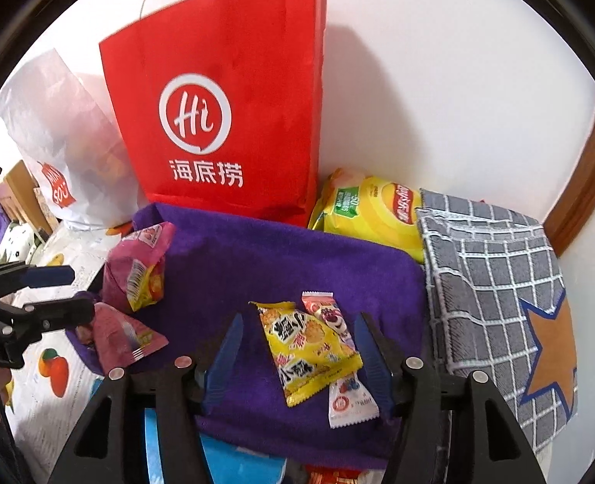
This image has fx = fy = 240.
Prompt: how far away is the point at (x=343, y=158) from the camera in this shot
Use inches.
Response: Approx. 12.2 inches.

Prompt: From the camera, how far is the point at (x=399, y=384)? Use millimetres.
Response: Approx. 64 millimetres.

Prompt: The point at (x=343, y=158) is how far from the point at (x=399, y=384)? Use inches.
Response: Approx. 11.7 inches.

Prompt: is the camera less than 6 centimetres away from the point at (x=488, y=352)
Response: No.

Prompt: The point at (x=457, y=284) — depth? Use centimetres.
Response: Approx. 17.7 centimetres.

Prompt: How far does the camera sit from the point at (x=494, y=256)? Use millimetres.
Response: Approx. 223 millimetres.

